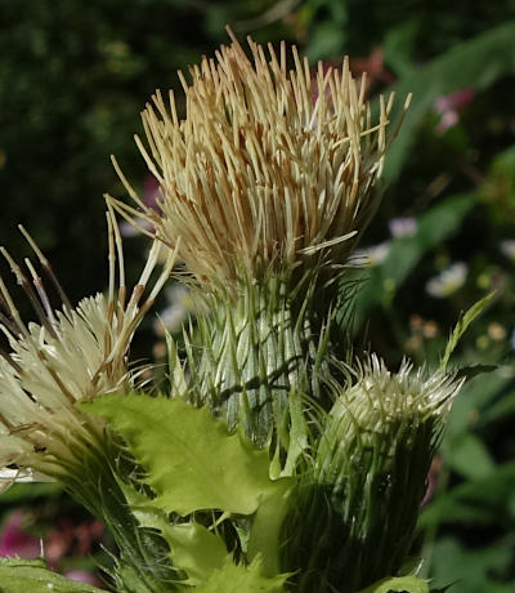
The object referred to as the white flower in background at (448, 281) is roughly 1.7 cm long.
